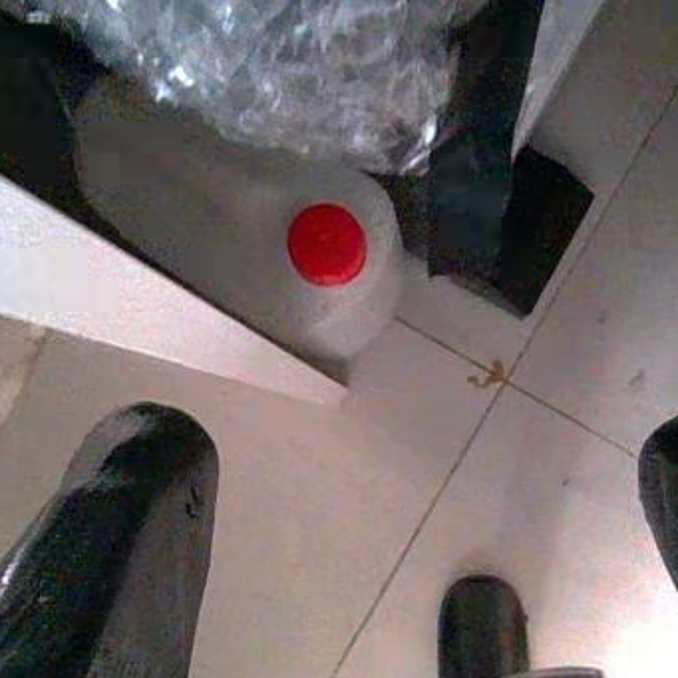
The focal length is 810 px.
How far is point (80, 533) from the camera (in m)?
0.070
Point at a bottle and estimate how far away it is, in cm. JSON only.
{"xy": [287, 239], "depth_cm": 44.1}
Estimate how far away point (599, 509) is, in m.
0.658
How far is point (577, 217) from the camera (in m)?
0.649
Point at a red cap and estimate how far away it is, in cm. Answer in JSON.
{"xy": [327, 237], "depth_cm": 43.7}
